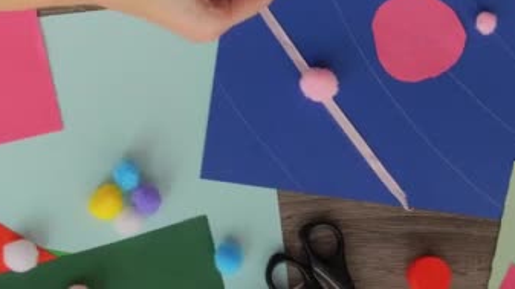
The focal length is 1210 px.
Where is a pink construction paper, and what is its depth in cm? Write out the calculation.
Position in the image: (417, 35)
Edge pixels: (376, 9), (456, 61)
Span in pixels = √((456 − 376)² + (61 − 9)²) = 95 px
Real span ≈ 8.1 cm
Distance = focal length × real span / span in pixels = 1210 × 8.1 / 95 = 103.2 cm
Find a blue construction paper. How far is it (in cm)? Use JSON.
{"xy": [446, 109], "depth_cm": 102.7}
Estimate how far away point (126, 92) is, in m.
1.019
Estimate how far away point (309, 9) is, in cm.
103.3
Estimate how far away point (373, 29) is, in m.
1.035
